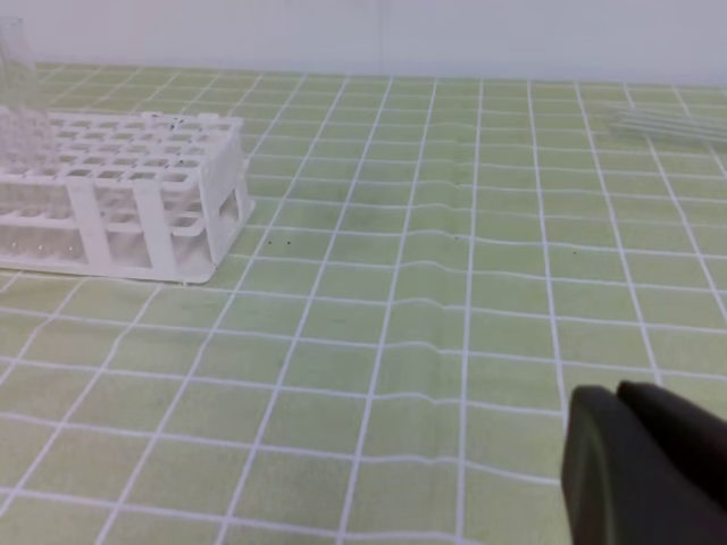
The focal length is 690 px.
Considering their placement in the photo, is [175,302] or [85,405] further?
[175,302]

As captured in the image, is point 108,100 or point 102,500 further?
point 108,100

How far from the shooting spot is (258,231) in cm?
47.5

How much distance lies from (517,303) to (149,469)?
0.220m

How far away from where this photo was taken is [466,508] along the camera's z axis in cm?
28.6

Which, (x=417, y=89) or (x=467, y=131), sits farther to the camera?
(x=417, y=89)

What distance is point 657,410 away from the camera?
9.6 cm

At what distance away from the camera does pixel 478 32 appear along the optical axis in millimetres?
704

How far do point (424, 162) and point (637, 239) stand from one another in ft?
0.586

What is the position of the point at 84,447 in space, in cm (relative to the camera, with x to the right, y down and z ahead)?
(-12.2, 7.1, 31.8)

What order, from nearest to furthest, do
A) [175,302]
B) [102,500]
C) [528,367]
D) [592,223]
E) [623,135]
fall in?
[102,500], [528,367], [175,302], [592,223], [623,135]

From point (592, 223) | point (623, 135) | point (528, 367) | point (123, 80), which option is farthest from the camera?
point (123, 80)

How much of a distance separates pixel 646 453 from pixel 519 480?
0.221 metres

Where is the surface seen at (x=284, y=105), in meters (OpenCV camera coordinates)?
(-0.064, -0.181, 0.672)

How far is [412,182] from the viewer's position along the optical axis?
52.9 cm

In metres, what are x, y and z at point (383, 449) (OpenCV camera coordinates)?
(0.015, 0.071, 0.313)

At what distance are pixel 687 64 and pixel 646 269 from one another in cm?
37.2

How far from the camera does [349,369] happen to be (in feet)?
1.173

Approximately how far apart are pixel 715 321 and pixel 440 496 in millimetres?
199

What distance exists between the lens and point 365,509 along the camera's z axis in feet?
0.941

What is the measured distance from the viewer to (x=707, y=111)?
2.082 feet

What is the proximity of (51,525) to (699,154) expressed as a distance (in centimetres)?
52.7

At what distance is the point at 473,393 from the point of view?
0.341m
